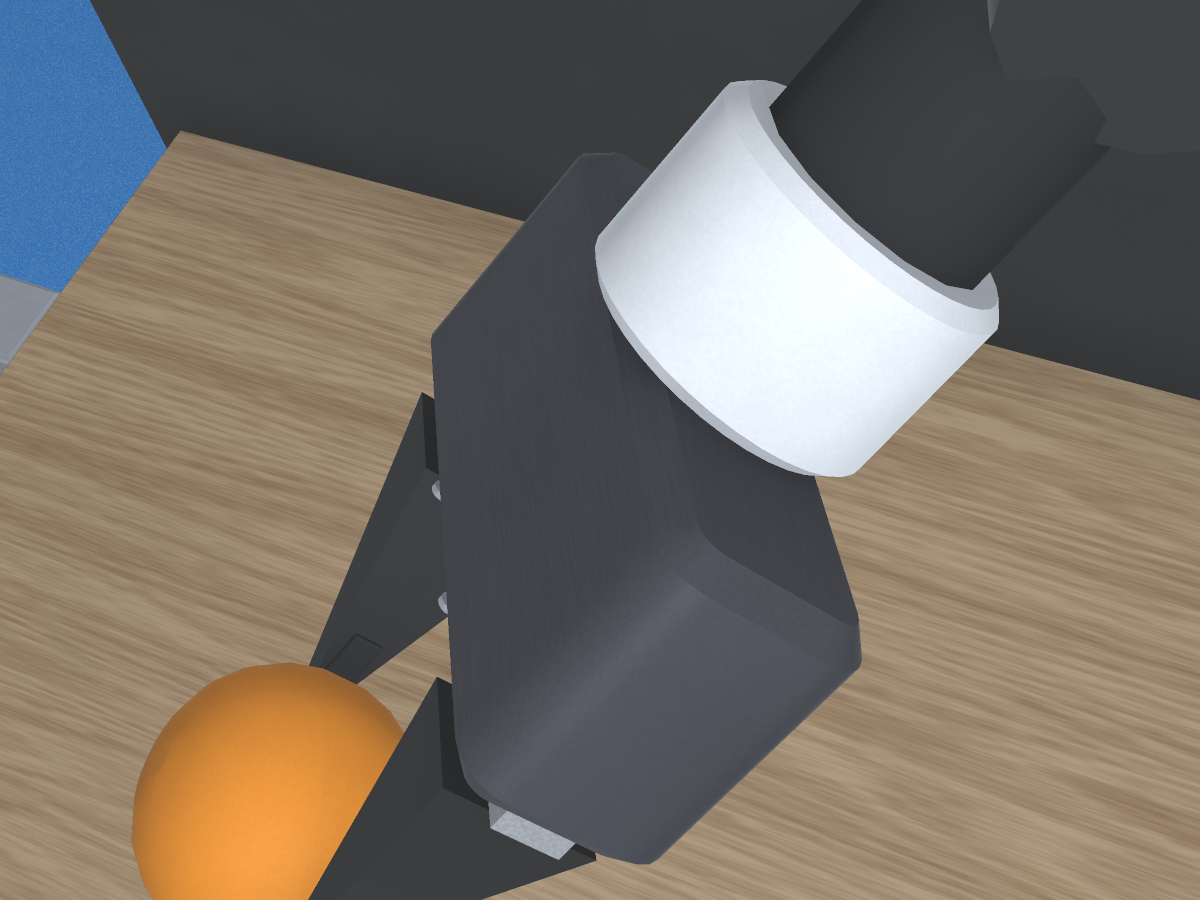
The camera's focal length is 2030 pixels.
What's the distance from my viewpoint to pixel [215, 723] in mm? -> About 395 millimeters.
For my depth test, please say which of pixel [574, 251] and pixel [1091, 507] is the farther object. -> Pixel [1091, 507].
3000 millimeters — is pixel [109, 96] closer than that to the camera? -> Yep.
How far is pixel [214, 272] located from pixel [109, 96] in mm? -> About 1496 millimeters.
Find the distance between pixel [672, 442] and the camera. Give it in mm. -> About 322 millimeters.
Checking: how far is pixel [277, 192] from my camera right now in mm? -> About 692 millimeters.
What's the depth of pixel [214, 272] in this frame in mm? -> About 676 millimeters.
